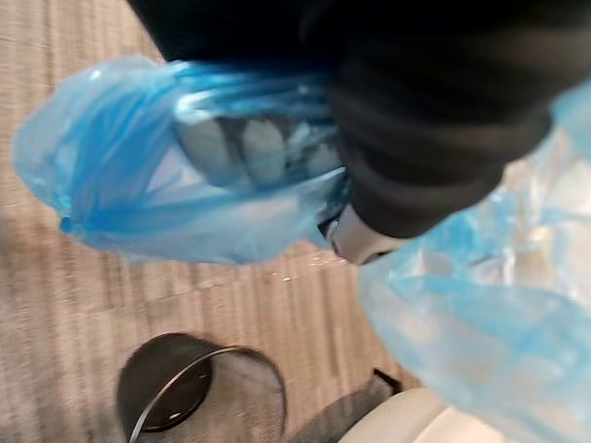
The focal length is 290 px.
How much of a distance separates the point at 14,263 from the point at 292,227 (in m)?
0.54

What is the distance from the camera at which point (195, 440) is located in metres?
0.59

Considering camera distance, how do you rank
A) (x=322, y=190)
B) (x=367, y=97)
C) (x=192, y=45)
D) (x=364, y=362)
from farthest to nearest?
(x=364, y=362) > (x=322, y=190) > (x=192, y=45) > (x=367, y=97)

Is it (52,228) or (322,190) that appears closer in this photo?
(322,190)

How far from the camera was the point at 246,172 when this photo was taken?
0.319ft

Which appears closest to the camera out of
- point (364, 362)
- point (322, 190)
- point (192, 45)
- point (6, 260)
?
point (192, 45)

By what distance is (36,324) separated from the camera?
0.46 m

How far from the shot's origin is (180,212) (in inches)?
4.20

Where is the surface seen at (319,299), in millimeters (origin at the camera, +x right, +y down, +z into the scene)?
(71, 232, 858)

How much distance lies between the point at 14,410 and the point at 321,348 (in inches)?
25.63

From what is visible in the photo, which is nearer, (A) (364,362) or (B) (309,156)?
(B) (309,156)

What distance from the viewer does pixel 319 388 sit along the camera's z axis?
2.699 ft

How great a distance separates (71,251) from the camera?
49.6cm

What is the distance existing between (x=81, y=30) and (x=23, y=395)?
613mm

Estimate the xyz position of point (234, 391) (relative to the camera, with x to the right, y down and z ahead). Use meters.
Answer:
(-0.136, 0.381, 0.651)

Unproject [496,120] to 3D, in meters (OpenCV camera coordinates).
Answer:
(0.034, -0.017, 0.049)

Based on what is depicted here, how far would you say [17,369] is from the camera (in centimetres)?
43.9

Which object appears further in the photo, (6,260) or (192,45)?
(6,260)

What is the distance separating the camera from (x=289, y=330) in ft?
2.54

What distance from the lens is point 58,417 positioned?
0.46 metres

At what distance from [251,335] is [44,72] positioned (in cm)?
63.6

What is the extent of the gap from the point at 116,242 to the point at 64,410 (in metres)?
0.55

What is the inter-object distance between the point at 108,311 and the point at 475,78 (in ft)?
2.02
